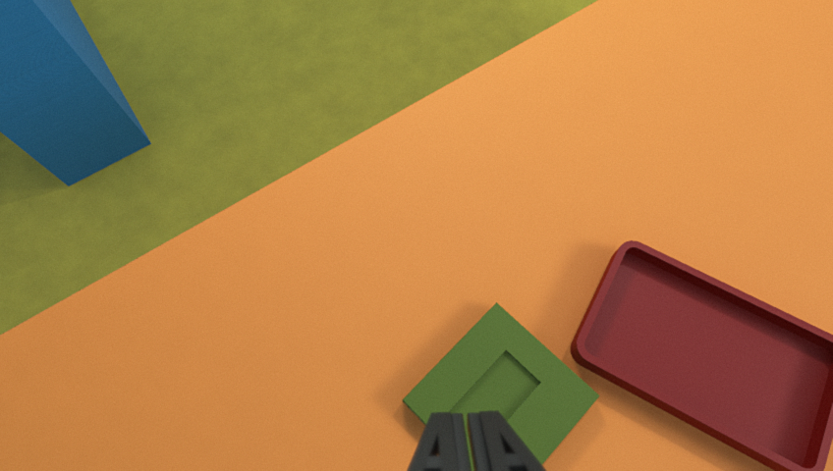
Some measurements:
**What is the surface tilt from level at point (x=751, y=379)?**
Approximately 0°

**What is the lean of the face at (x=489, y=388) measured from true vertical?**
Approximately 90°

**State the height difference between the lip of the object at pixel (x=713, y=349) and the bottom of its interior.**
Approximately 1.4 cm

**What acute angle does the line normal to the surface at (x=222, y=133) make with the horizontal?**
Approximately 90°

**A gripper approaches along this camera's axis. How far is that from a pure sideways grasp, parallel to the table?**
Approximately 67°

